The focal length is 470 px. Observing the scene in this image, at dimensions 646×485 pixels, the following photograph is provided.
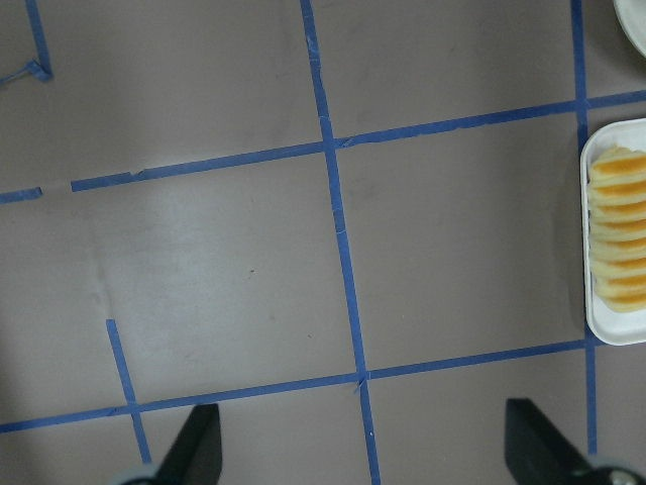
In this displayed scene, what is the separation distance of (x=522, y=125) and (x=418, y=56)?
11.8 centimetres

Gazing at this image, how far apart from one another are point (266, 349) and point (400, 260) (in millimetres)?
165

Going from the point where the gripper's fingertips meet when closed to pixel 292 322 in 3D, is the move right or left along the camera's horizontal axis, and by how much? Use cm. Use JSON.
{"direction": "left", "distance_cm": 4.5}

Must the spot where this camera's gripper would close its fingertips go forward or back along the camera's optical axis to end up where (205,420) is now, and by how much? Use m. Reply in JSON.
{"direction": "back", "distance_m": 0.027}

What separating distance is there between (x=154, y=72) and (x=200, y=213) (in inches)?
5.32

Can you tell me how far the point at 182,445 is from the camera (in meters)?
0.120

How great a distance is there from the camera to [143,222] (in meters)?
0.458

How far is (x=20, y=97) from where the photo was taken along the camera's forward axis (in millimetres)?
432

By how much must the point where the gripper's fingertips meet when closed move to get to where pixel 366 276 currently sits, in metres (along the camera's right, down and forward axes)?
(0.030, -0.024, 0.310)

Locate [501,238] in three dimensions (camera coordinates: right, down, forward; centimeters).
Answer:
(17.3, -0.4, 46.3)

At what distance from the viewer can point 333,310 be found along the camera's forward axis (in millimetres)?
478

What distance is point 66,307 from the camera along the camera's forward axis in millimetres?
475

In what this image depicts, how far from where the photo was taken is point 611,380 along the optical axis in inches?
19.46

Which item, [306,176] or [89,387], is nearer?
[306,176]

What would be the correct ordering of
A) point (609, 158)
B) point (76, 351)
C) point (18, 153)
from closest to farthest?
point (609, 158), point (18, 153), point (76, 351)

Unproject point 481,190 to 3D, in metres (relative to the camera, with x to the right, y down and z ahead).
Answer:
(0.151, -0.050, 0.453)

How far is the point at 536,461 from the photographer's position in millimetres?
123

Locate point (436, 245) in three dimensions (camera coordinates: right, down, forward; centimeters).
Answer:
(11.0, 0.2, 46.4)

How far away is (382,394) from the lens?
49.7cm

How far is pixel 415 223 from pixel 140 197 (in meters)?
0.267

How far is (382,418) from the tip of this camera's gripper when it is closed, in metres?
0.371

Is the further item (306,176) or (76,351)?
(76,351)

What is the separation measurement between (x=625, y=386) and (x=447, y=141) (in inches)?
12.78

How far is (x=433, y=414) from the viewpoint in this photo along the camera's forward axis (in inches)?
19.78

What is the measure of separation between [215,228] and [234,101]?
12.2 cm

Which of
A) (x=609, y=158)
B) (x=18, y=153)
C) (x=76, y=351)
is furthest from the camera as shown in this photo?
(x=76, y=351)
